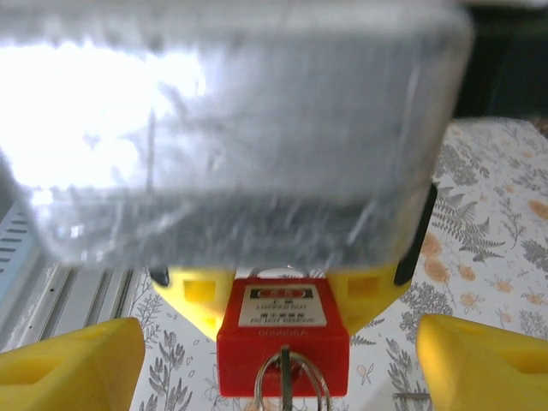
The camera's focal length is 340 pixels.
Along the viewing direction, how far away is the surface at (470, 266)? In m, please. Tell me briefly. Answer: The camera sees the surface at (470, 266) at a depth of 0.395 m.
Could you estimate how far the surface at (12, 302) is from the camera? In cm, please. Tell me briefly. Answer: Relative to the camera, the surface at (12, 302) sits at a depth of 27.6 cm.
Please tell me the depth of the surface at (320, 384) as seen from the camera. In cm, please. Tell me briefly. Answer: Along the camera's viewing axis, the surface at (320, 384) is 9.6 cm out.
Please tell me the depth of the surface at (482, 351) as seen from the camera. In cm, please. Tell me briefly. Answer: The estimated depth of the surface at (482, 351) from the camera is 6.8 cm.
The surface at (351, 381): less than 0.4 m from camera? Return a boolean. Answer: true
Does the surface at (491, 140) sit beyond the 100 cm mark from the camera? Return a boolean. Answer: false
